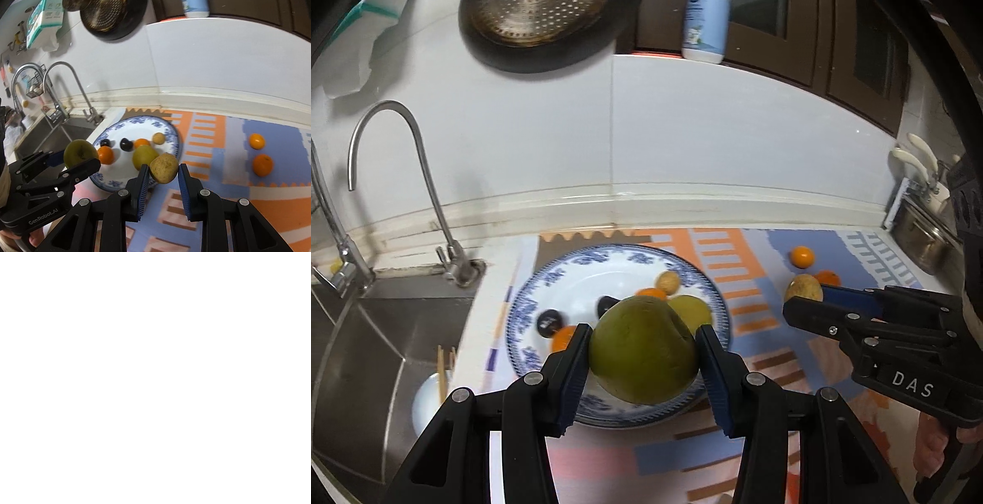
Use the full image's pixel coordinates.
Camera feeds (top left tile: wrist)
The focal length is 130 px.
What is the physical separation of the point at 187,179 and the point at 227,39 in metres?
0.298

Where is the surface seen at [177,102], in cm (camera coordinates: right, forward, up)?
(6.1, 37.2, 6.6)

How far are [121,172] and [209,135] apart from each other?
20.2cm

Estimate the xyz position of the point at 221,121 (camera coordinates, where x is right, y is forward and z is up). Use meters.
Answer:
(0.158, 0.294, 0.011)

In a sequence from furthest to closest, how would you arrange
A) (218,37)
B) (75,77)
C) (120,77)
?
(120,77), (75,77), (218,37)

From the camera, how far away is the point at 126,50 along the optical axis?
0.329 meters

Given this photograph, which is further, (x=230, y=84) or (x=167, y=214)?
(x=230, y=84)

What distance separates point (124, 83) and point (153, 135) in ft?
0.708

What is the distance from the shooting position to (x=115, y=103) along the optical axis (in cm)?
47.1

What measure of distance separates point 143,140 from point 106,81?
29.5 centimetres

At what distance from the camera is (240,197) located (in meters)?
0.158

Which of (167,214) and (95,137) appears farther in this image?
(95,137)

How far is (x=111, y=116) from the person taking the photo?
0.429m

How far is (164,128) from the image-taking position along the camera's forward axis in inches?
12.07

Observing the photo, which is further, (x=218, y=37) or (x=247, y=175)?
(x=218, y=37)

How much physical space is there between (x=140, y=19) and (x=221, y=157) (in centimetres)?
36.4

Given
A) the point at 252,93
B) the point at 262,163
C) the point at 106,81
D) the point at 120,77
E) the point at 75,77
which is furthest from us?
the point at 106,81

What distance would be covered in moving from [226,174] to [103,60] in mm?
460

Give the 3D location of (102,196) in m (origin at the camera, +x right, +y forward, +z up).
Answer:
(-0.103, 0.213, -0.132)

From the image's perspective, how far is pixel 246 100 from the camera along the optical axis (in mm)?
279

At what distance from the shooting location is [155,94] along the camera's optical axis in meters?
0.383

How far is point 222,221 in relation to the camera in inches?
1.86

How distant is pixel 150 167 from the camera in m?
0.117
